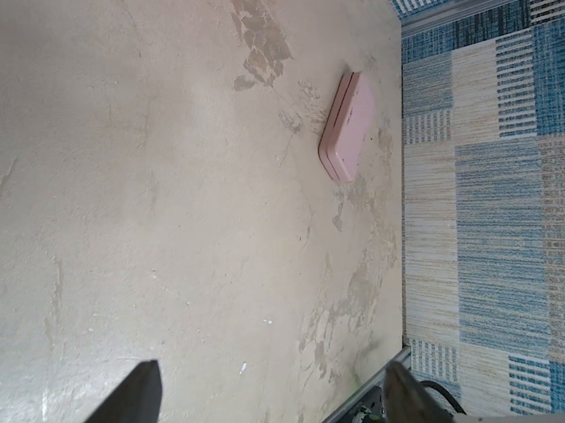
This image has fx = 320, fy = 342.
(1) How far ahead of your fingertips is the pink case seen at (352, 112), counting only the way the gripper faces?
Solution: 0.391m
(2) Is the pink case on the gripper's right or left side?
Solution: Right
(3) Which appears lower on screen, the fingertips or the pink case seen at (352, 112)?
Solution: The fingertips
